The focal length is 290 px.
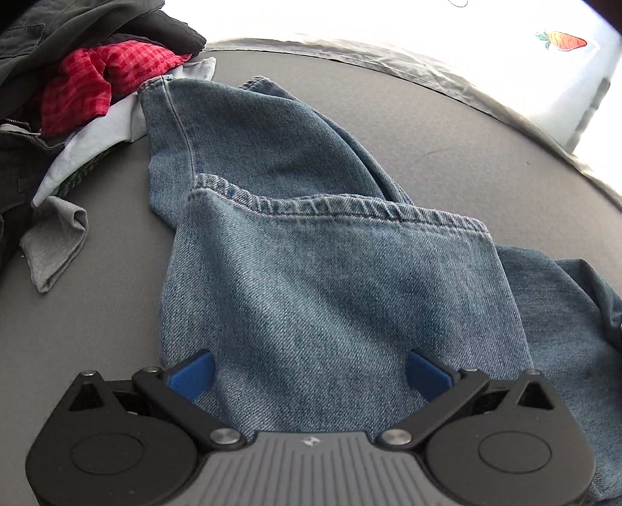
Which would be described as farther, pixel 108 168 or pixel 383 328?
pixel 108 168

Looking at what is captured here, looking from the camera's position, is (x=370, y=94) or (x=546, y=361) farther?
(x=370, y=94)

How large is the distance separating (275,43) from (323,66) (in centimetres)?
13.3

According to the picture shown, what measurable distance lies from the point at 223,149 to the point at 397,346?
0.650ft

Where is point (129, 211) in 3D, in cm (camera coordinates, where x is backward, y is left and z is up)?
(-21.0, 15.7, 6.0)

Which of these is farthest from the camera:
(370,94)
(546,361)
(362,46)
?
(362,46)

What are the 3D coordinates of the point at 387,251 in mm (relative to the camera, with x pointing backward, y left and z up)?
(-166, -45, 17)

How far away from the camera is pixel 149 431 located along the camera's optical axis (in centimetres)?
5.6

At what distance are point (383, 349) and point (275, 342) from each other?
56 mm

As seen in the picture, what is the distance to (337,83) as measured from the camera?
30.6 centimetres

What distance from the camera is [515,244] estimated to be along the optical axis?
0.639ft

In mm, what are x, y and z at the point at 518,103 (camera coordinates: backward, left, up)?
(-268, -291, 249)

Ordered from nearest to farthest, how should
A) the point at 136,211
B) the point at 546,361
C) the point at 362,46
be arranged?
the point at 546,361
the point at 136,211
the point at 362,46

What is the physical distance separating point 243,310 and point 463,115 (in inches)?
13.58

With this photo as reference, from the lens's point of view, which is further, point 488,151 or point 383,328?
point 488,151

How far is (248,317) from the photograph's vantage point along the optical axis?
0.146 metres

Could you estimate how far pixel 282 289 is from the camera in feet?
0.520

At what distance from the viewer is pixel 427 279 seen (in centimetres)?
15.7

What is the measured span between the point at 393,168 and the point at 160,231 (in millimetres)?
198

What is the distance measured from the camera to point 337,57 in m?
0.347

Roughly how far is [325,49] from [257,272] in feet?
1.357

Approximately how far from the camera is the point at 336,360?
0.143m

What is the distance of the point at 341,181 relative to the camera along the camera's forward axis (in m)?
0.191
